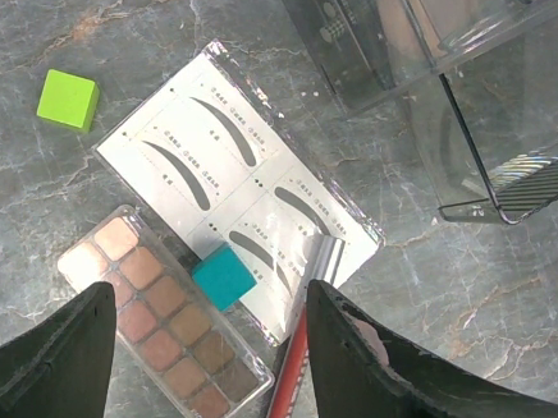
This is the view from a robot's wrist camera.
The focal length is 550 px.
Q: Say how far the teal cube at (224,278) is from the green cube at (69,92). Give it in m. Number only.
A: 0.123
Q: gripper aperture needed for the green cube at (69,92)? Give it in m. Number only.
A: 0.027
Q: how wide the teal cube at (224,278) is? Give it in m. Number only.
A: 0.024
